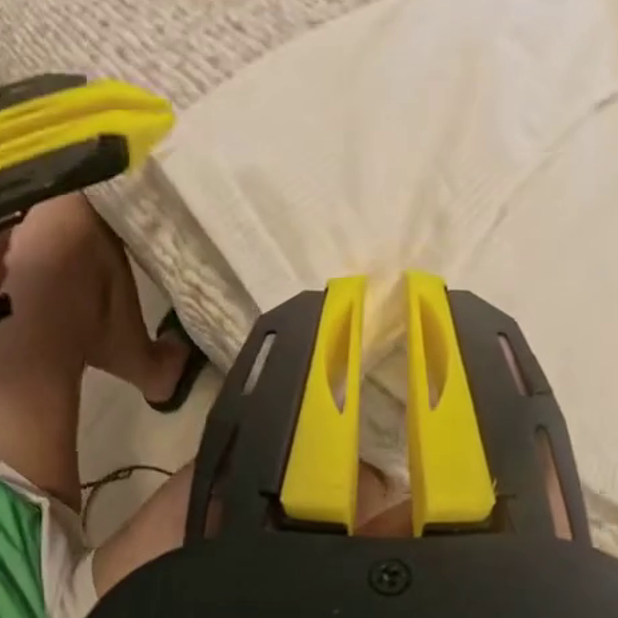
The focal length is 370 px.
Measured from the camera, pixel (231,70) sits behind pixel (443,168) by 48 millimeters.
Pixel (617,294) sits 164 millimeters from the camera.
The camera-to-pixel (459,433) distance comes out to 68 millimeters.
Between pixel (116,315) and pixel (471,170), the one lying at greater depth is pixel (116,315).
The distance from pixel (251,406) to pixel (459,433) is 44 millimeters.
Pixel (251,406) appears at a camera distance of 81 millimeters.
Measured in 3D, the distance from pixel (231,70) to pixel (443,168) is 175 millimeters.
